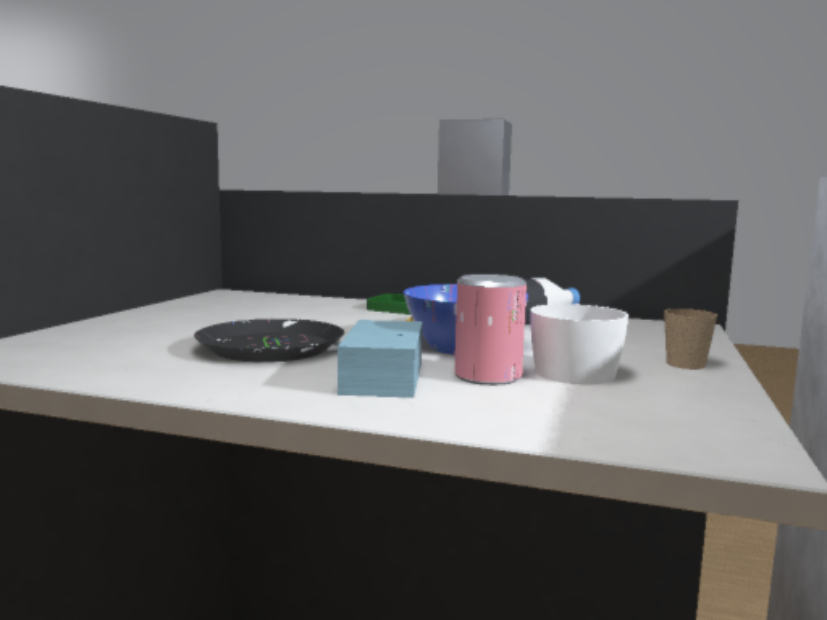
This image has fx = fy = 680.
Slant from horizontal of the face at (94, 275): 90 deg
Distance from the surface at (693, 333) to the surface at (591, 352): 15.6 cm
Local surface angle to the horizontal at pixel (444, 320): 66 deg
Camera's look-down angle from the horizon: 10 deg
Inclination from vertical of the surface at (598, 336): 4 deg
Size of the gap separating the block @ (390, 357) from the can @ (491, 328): 3.9 cm
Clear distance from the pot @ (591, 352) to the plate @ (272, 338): 23.3 cm
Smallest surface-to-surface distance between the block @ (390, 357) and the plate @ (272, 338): 3.4 cm
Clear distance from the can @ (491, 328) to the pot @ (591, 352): 1.3 cm
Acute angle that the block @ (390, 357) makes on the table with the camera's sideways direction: 86 deg
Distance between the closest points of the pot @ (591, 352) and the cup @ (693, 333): 7.4 cm
